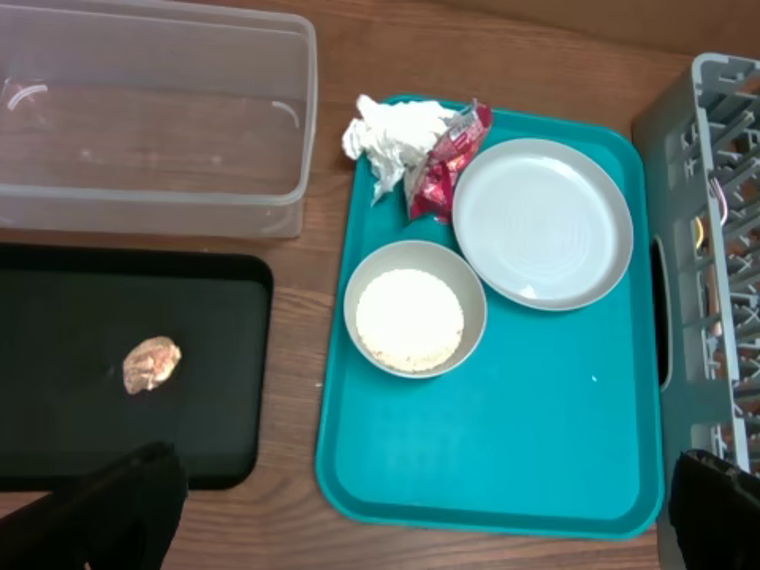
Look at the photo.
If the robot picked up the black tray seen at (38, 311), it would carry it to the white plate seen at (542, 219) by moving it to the right in the frame.
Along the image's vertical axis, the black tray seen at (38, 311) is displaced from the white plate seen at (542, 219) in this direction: down.
